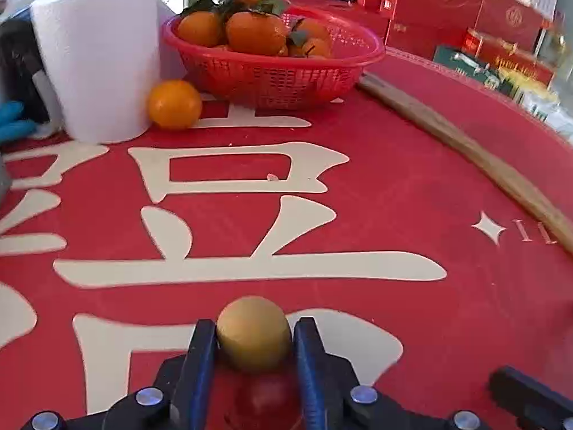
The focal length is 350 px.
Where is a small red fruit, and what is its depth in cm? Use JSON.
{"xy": [266, 403], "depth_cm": 11.4}
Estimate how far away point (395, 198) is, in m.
0.186
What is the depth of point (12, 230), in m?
0.158
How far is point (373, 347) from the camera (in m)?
0.130
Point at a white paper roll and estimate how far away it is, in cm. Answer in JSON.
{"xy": [102, 53], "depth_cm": 16.5}
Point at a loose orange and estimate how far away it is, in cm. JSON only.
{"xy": [174, 104], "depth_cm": 19.6}
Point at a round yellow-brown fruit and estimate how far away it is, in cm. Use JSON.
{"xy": [253, 329], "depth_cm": 11.0}
